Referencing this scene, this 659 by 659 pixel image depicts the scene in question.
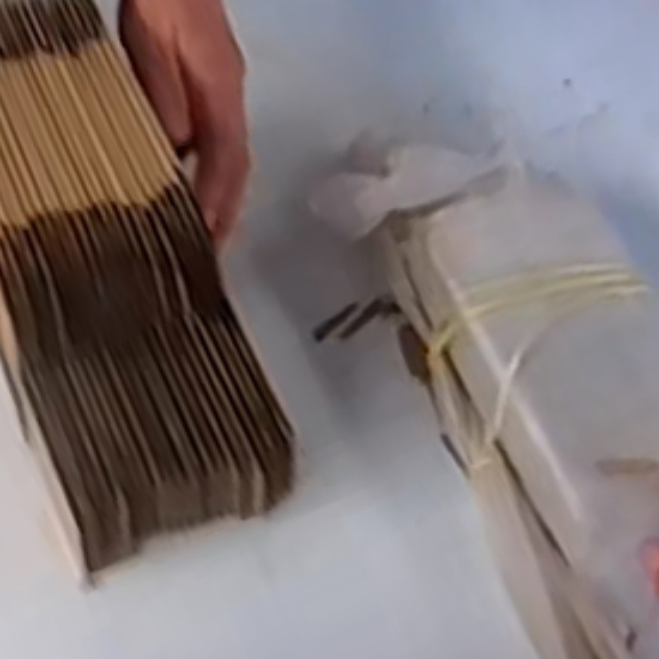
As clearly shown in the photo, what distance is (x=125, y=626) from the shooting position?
72.0cm

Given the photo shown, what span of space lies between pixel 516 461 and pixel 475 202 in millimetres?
144

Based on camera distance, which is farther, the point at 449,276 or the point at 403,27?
the point at 403,27

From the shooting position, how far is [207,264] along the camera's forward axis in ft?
2.009

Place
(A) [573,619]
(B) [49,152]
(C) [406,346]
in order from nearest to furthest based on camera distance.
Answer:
1. (B) [49,152]
2. (A) [573,619]
3. (C) [406,346]

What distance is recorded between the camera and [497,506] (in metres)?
0.733

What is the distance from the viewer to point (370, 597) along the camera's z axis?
2.444 feet

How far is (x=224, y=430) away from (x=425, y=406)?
16.1 cm

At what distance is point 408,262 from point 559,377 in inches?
4.47

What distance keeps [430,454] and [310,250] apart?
13.7cm

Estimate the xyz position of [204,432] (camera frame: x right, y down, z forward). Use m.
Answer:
(-0.059, 0.049, 0.644)

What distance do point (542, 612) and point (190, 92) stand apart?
0.315 meters

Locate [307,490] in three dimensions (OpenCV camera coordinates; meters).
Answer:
(-0.013, 0.089, 0.760)

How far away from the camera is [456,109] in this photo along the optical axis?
0.836m

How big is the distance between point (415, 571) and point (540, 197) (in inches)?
8.52

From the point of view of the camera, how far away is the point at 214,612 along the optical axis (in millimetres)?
731

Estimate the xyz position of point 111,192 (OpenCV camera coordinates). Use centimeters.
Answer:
(-9.6, -6.0, 59.0)

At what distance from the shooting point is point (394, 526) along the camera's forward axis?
2.481ft

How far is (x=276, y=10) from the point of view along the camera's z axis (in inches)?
32.92

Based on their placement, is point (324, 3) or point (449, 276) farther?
point (324, 3)

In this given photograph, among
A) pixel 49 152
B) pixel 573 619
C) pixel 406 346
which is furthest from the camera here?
pixel 406 346

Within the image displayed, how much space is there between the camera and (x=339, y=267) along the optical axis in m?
0.794
